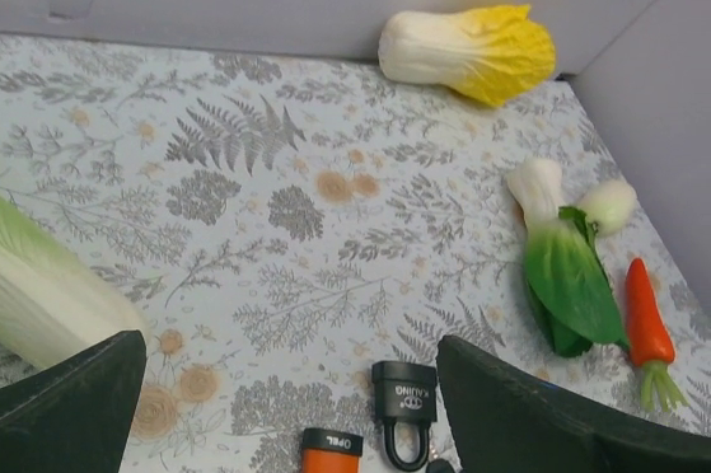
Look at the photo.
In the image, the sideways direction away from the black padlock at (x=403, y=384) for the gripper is left.
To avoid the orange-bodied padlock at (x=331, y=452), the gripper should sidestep left.
